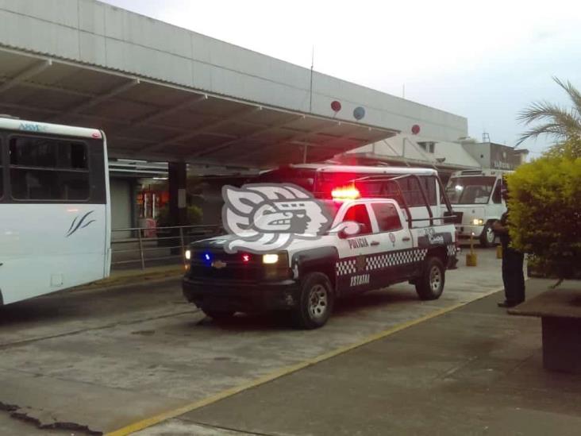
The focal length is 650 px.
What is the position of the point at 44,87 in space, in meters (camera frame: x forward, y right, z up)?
(12.81, -4.85, 2.57)

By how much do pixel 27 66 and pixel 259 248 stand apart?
20.1 feet

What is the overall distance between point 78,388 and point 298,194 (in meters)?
6.81

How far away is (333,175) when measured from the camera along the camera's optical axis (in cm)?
1437

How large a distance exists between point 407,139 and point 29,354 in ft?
86.9

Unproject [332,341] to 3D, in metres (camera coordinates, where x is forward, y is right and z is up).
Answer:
(8.46, 0.54, -1.60)

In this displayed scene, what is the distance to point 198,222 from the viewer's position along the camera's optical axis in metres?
25.2

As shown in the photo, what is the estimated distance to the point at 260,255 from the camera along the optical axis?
28.5 feet

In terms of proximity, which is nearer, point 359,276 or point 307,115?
point 359,276

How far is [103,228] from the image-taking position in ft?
35.2

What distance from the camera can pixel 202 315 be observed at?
10516 millimetres

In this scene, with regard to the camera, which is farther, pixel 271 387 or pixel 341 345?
pixel 341 345

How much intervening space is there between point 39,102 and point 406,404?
11.1m

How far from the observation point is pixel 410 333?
877 cm

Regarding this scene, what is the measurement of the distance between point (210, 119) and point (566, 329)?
38.5 ft

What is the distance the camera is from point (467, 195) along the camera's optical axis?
2452cm

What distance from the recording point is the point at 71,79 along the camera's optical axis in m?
12.8

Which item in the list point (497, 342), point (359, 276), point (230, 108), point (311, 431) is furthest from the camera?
point (230, 108)

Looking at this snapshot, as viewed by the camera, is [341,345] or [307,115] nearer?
[341,345]

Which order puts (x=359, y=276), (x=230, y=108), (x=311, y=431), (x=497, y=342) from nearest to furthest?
(x=311, y=431), (x=497, y=342), (x=359, y=276), (x=230, y=108)

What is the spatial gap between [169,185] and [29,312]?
986 centimetres

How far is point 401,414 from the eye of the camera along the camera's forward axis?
17.7ft

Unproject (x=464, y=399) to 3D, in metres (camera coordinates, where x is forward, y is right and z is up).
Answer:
(5.80, 1.56, -1.62)
